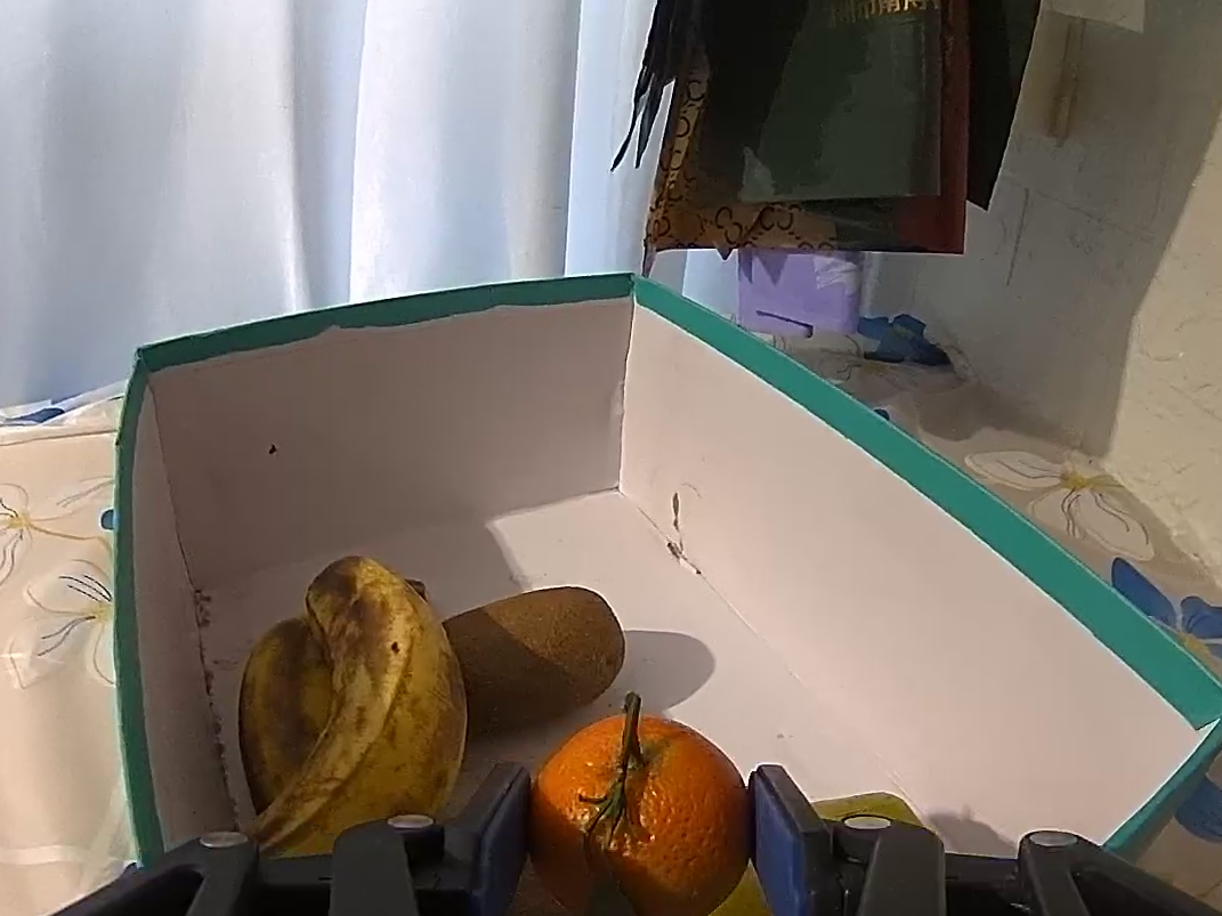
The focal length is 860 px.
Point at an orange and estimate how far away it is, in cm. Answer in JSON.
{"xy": [640, 799], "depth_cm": 11.7}
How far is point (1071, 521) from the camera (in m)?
0.415
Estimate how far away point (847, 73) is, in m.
0.292
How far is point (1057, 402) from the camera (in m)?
0.489
